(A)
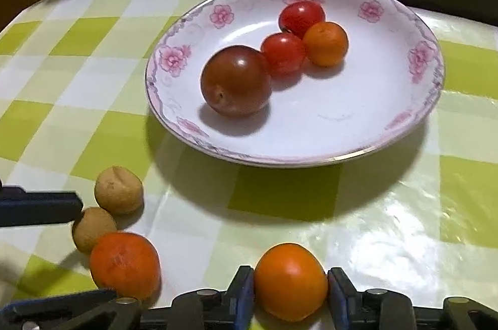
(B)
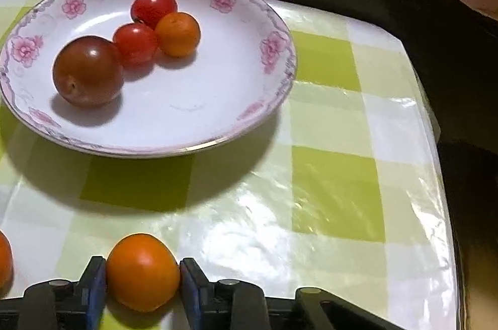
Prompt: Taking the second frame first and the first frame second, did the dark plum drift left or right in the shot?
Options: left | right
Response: right

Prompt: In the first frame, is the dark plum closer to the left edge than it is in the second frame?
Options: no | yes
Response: no

